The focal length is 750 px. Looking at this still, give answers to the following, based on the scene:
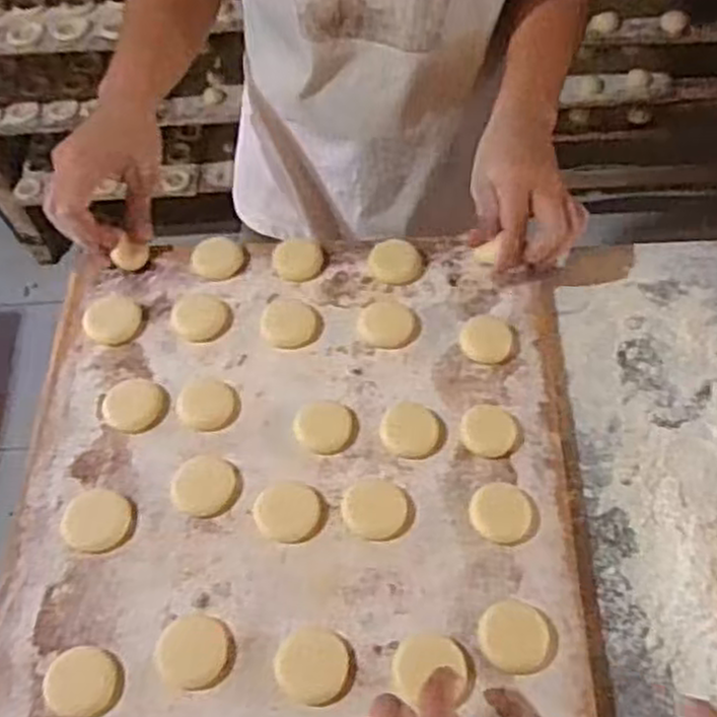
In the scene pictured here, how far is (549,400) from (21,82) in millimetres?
1572

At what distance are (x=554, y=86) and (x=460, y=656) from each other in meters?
0.51

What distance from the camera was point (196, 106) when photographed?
1629 millimetres

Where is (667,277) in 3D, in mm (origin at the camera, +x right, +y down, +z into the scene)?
(291, -74, 697)

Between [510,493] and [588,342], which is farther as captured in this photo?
[588,342]

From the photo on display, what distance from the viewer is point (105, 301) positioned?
0.70 m

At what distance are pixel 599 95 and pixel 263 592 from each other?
133.9 cm

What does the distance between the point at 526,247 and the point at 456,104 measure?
0.734ft

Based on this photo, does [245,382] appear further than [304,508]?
Yes

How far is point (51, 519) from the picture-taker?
23.03 inches

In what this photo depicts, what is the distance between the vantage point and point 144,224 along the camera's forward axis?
708 millimetres

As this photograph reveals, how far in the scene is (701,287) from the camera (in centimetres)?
68.5

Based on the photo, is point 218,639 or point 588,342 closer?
point 218,639

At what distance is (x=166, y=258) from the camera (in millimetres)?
723

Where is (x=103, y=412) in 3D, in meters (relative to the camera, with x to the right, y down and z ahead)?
(-0.209, 0.047, 0.636)

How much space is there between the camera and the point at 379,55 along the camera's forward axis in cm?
74.2

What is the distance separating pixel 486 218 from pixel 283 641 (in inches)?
15.47

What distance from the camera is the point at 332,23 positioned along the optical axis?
72.4cm

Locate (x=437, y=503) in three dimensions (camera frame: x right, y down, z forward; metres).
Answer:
(0.062, 0.113, 0.573)

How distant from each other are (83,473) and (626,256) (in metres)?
0.52

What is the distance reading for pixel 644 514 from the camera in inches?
22.72
